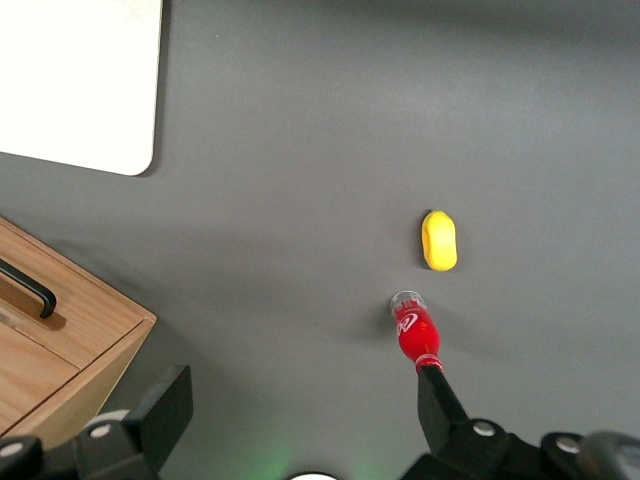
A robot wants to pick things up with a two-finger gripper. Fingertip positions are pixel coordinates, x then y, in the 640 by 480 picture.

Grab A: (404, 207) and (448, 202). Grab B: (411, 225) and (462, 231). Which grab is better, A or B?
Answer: B

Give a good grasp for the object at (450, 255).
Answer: [[415, 241], [457, 238]]

